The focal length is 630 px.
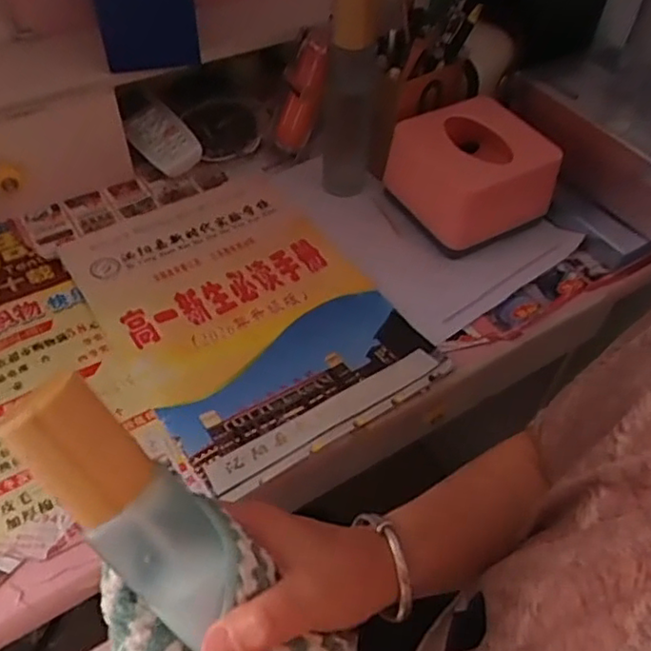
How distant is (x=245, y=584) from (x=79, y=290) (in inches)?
13.39

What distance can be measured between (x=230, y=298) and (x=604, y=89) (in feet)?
1.31

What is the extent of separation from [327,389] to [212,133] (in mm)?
349

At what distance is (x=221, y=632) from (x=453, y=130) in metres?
0.49

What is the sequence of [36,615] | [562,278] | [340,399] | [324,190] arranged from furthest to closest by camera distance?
[324,190] → [562,278] → [340,399] → [36,615]

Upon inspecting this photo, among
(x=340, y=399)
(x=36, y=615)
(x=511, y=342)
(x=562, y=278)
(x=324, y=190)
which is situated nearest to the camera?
(x=36, y=615)

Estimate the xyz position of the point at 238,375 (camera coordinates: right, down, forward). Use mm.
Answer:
(-65, 37, 472)

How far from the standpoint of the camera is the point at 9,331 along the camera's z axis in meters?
0.49

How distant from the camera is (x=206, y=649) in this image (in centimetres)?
24.4

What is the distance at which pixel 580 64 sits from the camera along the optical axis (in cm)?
64.2

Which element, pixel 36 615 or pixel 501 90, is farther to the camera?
pixel 501 90

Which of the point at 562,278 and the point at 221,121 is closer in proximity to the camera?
the point at 562,278

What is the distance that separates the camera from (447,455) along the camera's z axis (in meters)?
0.66

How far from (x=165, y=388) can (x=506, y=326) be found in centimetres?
27.5

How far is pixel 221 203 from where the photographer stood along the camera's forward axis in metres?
0.60

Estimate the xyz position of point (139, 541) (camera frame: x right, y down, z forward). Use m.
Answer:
(-0.076, 0.088, 0.256)

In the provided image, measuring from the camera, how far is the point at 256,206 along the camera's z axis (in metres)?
0.60

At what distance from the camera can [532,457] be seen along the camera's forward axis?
390 mm

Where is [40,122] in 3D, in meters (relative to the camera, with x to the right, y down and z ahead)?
(-0.255, -0.182, 0.563)

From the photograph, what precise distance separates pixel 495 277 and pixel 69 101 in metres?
0.41

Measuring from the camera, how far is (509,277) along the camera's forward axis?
54.9cm

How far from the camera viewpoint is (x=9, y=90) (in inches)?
24.83

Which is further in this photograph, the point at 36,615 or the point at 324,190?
the point at 324,190
